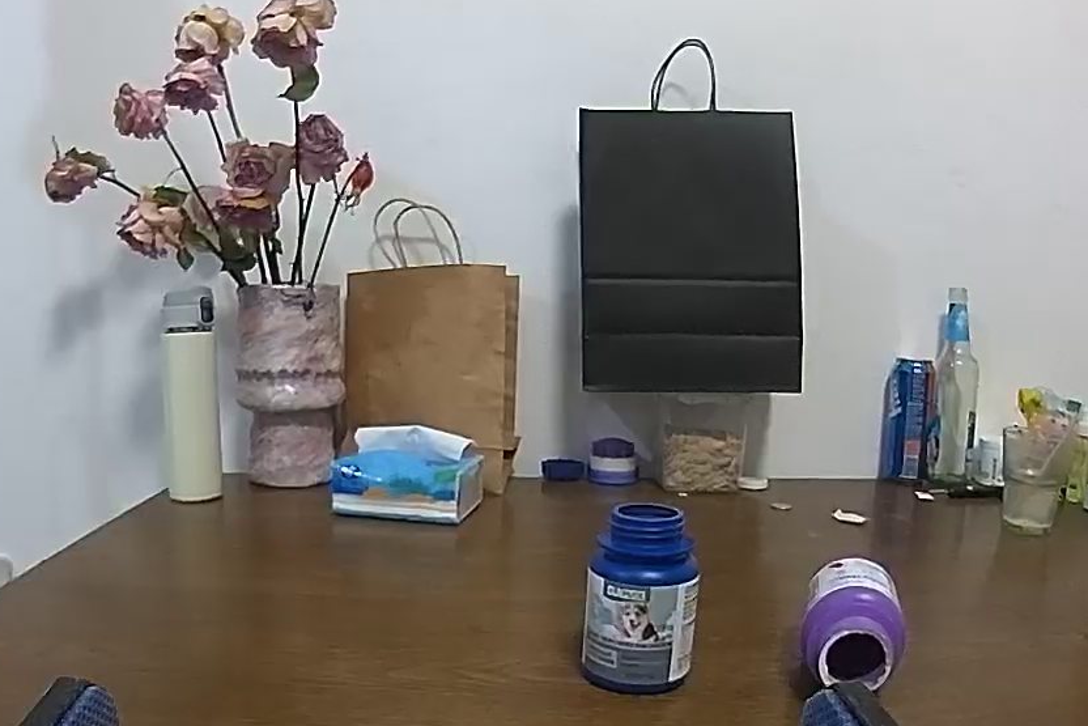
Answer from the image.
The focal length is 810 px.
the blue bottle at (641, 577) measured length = 4 inches.
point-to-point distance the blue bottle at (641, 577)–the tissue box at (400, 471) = 16 inches.
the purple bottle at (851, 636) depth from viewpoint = 16 inches.
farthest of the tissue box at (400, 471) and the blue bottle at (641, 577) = The tissue box.
